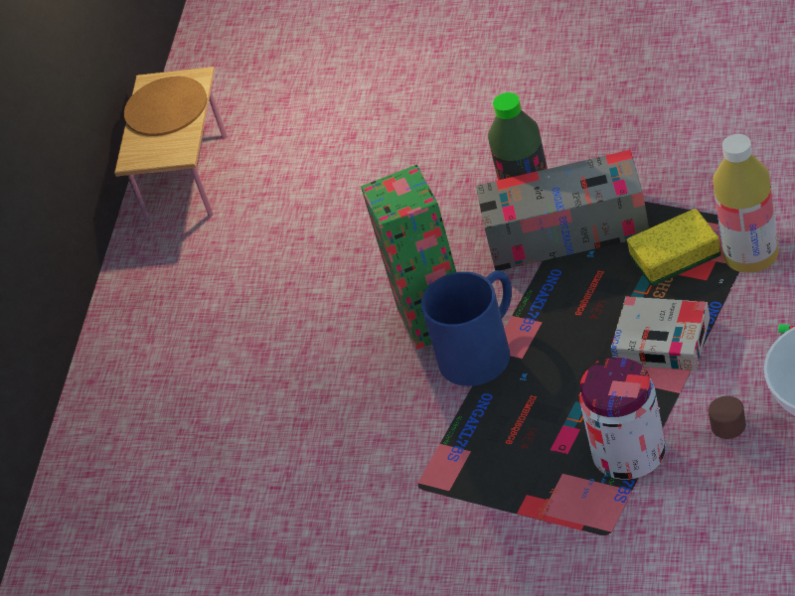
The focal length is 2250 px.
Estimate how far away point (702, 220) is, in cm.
250.3
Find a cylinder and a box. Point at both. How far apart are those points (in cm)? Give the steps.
Cylinder: pixel (726, 417), depth: about 230.5 cm
Box: pixel (408, 241), depth: about 238.8 cm
Offset across the image: about 37.2 cm
Depth offset = 238.8 - 230.5 = 8.3 cm
Total distance = sqrt(offset across the image^2 + depth offset^2) = sqrt(37.2^2 + 8.3^2) = 38.1 cm
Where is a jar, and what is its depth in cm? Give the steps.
Pixel: (622, 418)
Opposite edges: (610, 359), (633, 478)
Span in pixels = sqrt((633 - 610)^2 + (478 - 359)^2) = 121 px
True span: about 12.7 cm
Depth = focal length * true span / span in pixels = 2250 * 12.7 / 121 = 236.2 cm
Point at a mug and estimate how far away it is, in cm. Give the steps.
Pixel: (468, 326)
Opposite edges: (466, 271), (466, 385)
Span in pixels = 385 - 271 = 114 px
True span: about 12.4 cm
Depth = focal length * true span / span in pixels = 2250 * 12.4 / 114 = 244.7 cm
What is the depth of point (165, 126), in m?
2.690
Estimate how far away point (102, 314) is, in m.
2.642
